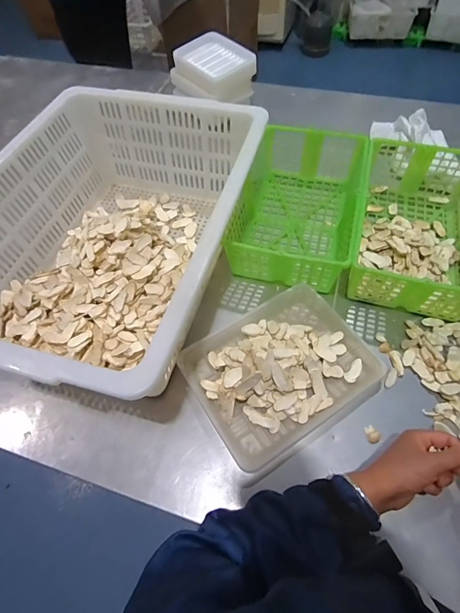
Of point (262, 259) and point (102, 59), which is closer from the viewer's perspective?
point (262, 259)

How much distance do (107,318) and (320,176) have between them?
1.829ft

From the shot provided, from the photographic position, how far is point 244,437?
1.592 ft

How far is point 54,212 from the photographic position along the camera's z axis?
2.158 ft

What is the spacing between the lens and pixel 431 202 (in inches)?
28.57

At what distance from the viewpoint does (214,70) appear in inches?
33.29

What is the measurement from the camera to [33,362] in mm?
359

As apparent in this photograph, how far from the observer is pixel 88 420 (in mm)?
513

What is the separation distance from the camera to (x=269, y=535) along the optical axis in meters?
0.37

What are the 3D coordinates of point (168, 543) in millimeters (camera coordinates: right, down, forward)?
(-65, 251, 360)

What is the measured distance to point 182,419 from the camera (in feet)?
1.66

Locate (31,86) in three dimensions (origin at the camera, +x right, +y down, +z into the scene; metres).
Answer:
(-0.644, -0.715, 1.106)

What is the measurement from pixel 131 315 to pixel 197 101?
1.330ft

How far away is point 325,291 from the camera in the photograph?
61.2cm

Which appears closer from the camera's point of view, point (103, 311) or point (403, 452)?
point (403, 452)

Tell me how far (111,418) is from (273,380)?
248mm

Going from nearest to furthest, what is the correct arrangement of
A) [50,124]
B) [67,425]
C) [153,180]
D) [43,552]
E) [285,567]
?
[285,567], [67,425], [50,124], [153,180], [43,552]

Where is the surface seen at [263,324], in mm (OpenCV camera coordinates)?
(56, 30, 575)

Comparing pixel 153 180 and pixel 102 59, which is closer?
pixel 153 180

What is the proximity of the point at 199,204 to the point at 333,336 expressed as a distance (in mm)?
403

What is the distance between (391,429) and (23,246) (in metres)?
0.67

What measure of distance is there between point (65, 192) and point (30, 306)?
0.826ft

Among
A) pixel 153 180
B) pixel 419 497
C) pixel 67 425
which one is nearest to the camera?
pixel 419 497
